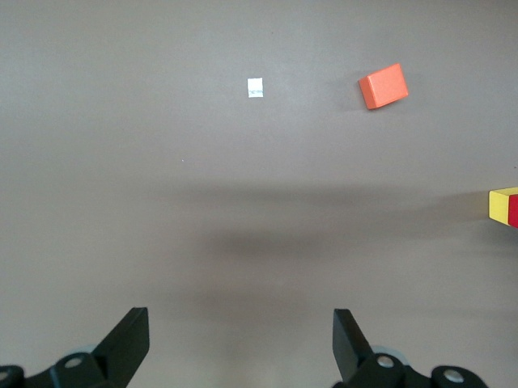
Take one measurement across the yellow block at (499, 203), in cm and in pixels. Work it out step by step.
Physical size ≈ 5.4 cm
Edges: (495, 219), (504, 188)
Size in pixels = √((504 − 495)² + (219 − 188)²) = 32 px
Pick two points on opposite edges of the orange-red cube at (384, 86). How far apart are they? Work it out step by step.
Physical size ≈ 4.9 cm
Edges: (378, 71), (390, 102)
Size in pixels = √((390 − 378)² + (102 − 71)²) = 33 px
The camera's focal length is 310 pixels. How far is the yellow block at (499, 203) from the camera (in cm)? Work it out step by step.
Distance from the camera = focal length × physical size / size in pixels = 310 × 5.4 / 32 = 52.3 cm
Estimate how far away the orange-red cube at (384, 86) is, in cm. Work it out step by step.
Distance from the camera = focal length × physical size / size in pixels = 310 × 4.9 / 33 = 46.0 cm
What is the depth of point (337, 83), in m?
0.506
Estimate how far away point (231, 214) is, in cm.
56.0
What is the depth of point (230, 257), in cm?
57.7
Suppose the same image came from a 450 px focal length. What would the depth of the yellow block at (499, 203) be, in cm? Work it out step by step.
Distance from the camera = focal length × physical size / size in pixels = 450 × 5.4 / 32 = 75.9 cm
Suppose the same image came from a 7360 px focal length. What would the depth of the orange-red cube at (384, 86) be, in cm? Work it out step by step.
Distance from the camera = focal length × physical size / size in pixels = 7360 × 4.9 / 33 = 1092.8 cm
